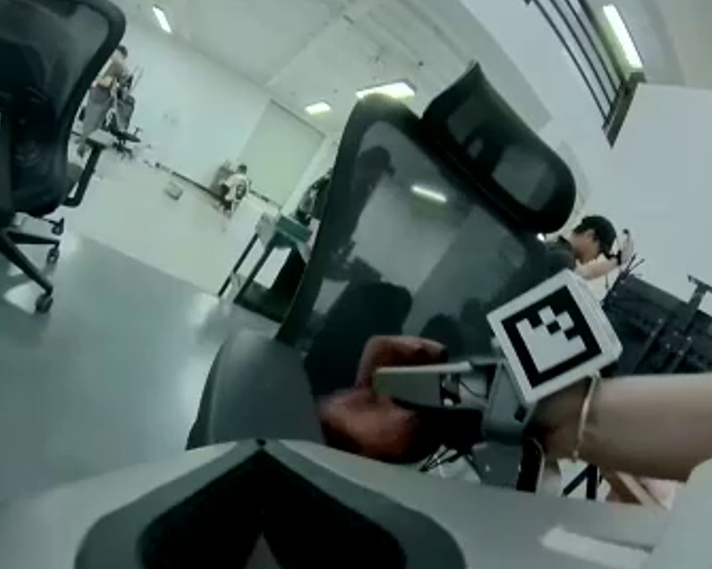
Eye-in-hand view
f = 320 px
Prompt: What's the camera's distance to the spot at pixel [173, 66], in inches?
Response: 171.3 in

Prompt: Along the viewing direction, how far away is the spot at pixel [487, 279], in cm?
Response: 60.0 cm

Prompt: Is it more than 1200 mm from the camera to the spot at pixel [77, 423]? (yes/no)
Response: No

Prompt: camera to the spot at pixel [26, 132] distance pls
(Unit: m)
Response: 0.500 m

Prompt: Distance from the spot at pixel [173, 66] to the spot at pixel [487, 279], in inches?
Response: 248.0 in

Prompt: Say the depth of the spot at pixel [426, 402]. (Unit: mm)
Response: 250 mm

